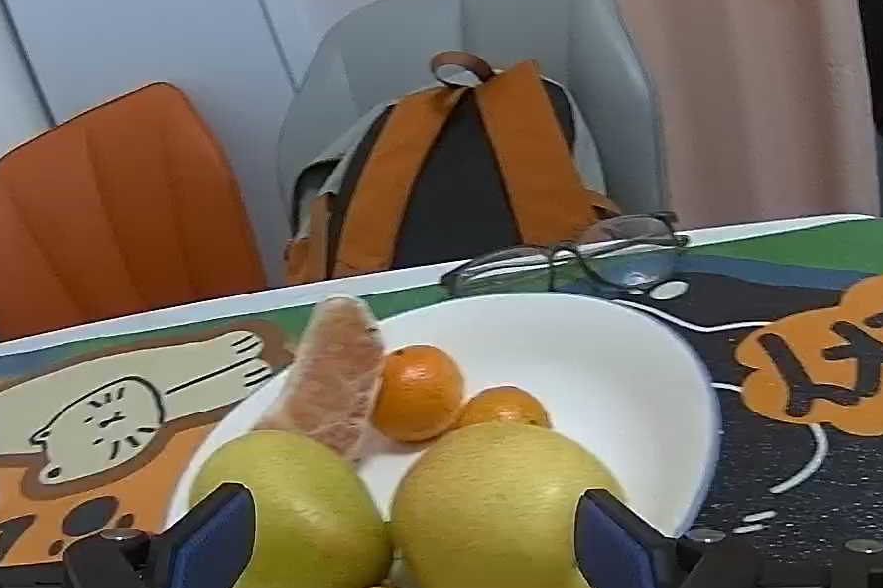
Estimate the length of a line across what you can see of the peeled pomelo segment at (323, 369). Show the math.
Actual span ≈ 3.6 cm
Edges: (294, 357), (375, 393)
Span in pixels = sqrt((375 - 294)^2 + (393 - 357)^2) = 89 px
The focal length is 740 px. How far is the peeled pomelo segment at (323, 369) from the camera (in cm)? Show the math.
Depth = focal length * actual span / span in pixels = 740 * 3.6 / 89 = 29.9 cm
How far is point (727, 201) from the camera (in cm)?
141.2
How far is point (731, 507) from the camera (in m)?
0.234
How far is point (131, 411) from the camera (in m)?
0.445
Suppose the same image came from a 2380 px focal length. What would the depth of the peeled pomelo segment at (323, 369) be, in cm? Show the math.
Depth = focal length * actual span / span in pixels = 2380 * 3.6 / 89 = 96.3 cm
